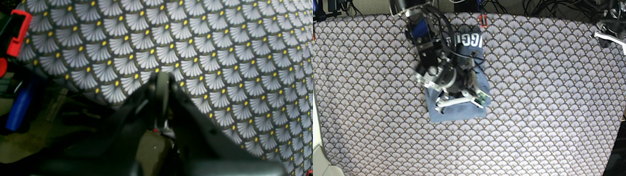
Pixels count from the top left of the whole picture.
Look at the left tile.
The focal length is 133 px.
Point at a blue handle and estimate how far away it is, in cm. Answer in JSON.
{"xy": [18, 110], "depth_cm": 17.8}
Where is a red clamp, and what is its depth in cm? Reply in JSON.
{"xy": [23, 31], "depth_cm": 15.8}
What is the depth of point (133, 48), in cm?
17.7
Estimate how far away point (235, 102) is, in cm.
19.1
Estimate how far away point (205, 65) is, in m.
0.19
